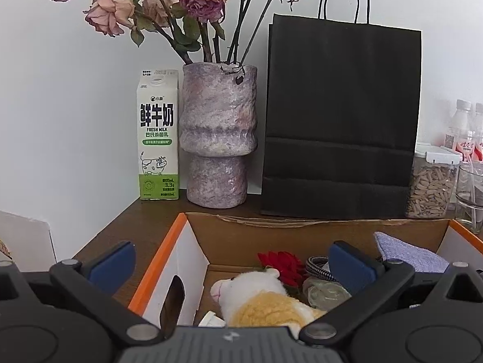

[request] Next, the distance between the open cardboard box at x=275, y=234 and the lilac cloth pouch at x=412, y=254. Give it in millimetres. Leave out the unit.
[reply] 148
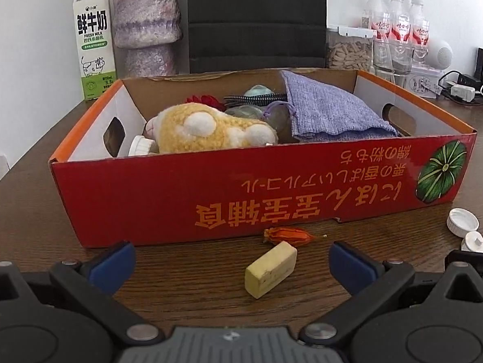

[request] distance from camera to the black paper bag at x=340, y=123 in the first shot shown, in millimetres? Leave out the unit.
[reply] 465
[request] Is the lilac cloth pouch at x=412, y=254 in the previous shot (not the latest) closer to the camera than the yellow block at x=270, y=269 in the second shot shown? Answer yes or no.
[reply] no
